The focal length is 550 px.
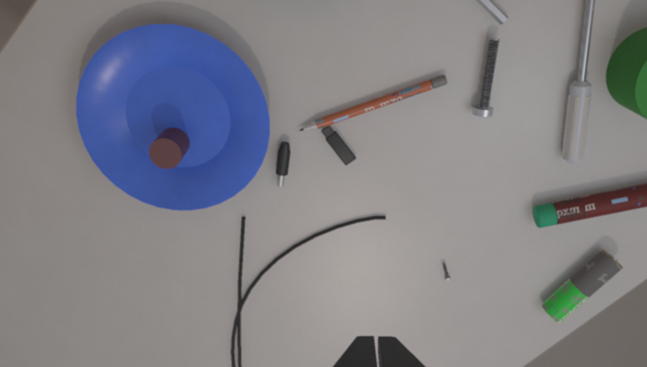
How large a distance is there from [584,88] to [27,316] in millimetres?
502

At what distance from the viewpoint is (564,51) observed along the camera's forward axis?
400 millimetres

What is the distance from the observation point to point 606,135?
42.4cm

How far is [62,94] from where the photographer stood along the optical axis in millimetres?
417

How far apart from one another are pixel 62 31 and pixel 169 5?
8.1cm

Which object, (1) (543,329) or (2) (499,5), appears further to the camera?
(1) (543,329)

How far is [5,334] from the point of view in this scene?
0.505 m

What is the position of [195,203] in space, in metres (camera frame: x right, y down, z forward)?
(-0.100, 0.016, 0.433)

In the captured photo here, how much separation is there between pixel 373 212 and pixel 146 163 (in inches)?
7.27

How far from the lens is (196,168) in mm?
433

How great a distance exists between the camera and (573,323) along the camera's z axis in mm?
494

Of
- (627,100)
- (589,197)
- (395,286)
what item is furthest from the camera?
(395,286)

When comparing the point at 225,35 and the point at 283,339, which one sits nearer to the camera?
the point at 225,35

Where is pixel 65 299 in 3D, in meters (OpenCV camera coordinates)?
(-0.229, 0.103, 0.490)

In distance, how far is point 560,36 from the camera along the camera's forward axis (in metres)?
0.396

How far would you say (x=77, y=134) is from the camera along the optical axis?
0.429 meters

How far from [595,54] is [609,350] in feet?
3.553
